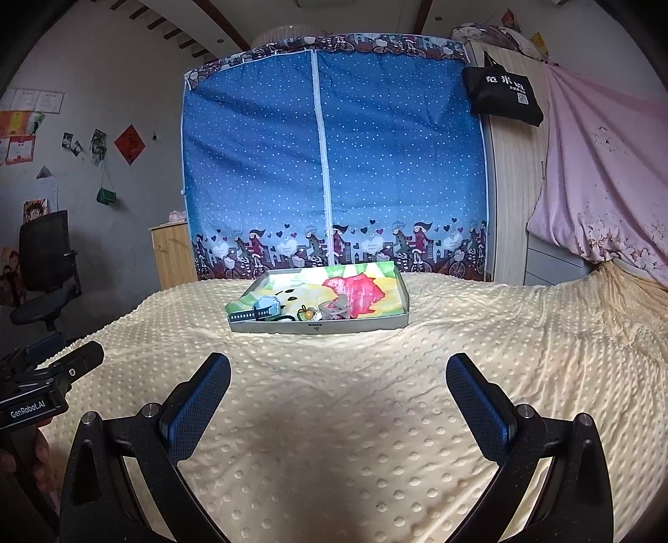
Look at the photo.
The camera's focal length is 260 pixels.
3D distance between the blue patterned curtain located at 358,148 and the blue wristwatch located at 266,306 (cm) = 83.8
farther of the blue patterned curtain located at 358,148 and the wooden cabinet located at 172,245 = wooden cabinet
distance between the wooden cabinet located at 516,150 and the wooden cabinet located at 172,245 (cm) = 210.3
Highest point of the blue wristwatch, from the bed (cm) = 3.1
